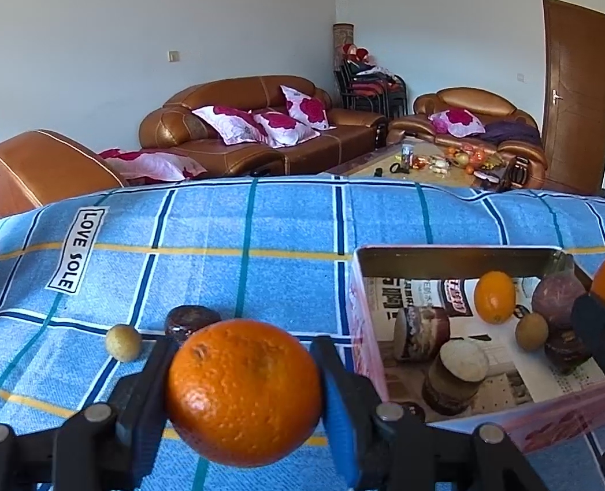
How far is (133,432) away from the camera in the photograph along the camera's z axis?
2.50 inches

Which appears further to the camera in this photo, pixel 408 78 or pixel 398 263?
pixel 408 78

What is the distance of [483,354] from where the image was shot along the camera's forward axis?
0.576 feet

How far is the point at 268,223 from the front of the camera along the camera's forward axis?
296 millimetres

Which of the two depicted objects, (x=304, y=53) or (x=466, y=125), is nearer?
(x=466, y=125)

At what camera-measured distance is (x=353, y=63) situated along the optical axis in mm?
3559

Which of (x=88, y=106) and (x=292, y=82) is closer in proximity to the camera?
(x=88, y=106)

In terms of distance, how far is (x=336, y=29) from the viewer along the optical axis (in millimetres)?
3856

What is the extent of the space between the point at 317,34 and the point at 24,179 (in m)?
3.769

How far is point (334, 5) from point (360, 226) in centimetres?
460.0

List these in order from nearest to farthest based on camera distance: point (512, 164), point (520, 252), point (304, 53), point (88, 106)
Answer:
point (520, 252) → point (88, 106) → point (512, 164) → point (304, 53)

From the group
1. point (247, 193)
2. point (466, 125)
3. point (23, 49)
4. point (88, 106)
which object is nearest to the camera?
point (247, 193)

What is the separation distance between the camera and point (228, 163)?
5.997ft

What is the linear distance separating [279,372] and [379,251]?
0.583ft

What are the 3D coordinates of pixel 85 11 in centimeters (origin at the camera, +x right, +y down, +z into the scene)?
(-130.8, -154.6, 157.8)

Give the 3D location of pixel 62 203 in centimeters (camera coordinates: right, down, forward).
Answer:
(-25.3, -4.7, 31.3)

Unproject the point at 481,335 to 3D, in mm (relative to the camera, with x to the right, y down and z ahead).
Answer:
(132, 63, 229)

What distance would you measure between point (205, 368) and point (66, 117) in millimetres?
2332

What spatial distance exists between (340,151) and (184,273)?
8.213 feet

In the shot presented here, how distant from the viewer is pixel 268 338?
0.096m

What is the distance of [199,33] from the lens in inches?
93.52

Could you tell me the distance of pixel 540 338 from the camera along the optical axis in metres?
0.199

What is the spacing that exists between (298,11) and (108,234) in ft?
12.792
